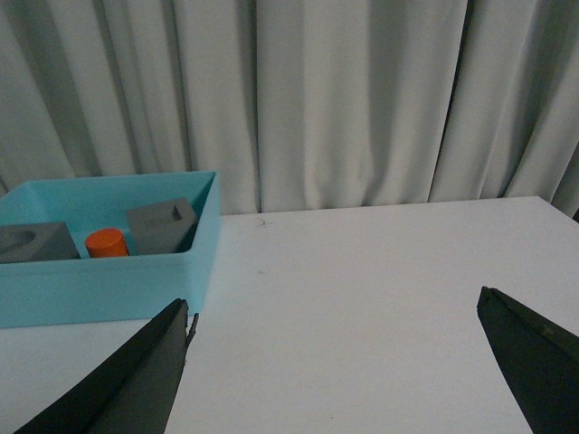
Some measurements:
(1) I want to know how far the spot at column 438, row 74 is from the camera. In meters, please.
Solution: Roughly 0.541m.
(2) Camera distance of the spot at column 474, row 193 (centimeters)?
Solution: Close to 67.7cm.
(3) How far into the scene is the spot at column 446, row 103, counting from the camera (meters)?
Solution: 0.569m, roughly.
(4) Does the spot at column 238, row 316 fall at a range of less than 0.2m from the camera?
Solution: no
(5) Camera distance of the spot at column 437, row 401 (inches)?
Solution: Maybe 13.9in.
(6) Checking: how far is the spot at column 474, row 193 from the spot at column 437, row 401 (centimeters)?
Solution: approx 44.8cm
